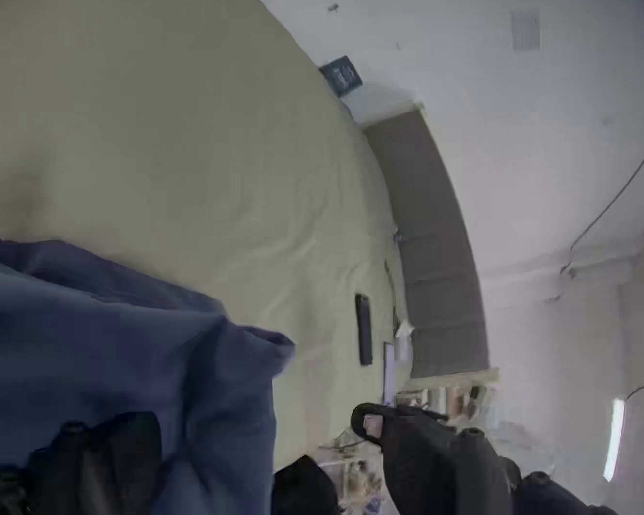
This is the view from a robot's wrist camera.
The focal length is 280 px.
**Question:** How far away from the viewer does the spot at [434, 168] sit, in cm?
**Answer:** 104.5 centimetres

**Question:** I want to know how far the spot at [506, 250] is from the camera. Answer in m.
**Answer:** 2.320 metres

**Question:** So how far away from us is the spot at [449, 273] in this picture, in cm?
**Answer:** 90.8 centimetres

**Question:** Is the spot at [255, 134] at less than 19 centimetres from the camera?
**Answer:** nope

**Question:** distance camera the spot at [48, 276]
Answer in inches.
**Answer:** 3.4 inches

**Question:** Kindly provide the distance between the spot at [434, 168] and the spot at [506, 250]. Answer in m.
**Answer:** 1.851 metres

